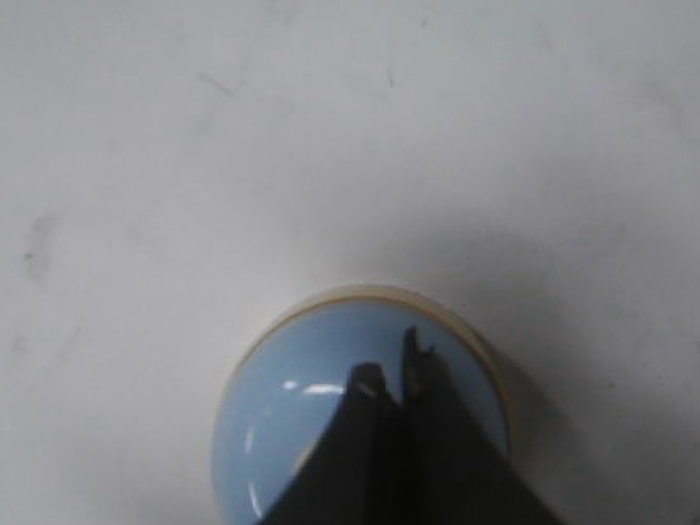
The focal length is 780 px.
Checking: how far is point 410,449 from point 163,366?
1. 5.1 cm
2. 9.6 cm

2

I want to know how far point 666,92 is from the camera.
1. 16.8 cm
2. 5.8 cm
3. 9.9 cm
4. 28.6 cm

1

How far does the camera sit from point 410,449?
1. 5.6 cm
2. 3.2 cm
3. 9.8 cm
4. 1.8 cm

3

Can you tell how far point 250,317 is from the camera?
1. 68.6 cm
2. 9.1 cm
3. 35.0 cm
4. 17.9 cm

4

